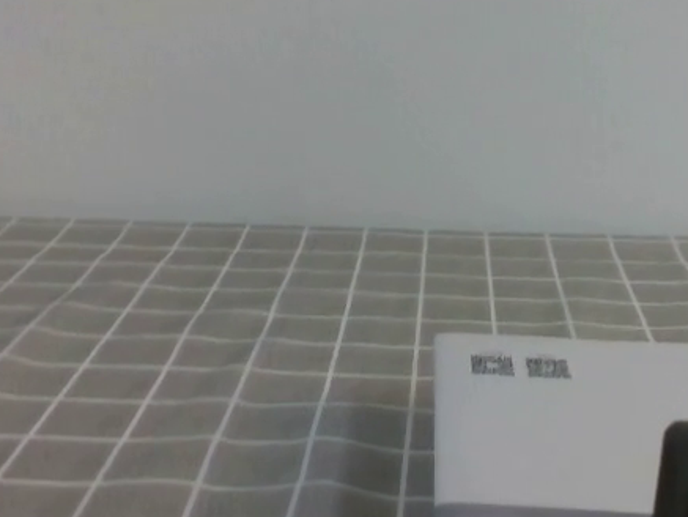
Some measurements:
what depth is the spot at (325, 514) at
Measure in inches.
It's about 16.8 in away.

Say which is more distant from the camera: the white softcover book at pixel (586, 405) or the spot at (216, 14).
The spot at (216, 14) lies farther out.

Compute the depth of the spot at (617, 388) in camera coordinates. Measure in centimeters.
Somewhere near 42.2 cm.

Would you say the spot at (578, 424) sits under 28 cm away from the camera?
No

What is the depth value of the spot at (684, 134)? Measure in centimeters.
Looks like 72.4 cm.

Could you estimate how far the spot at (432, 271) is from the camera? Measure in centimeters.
It's about 69.5 cm away.

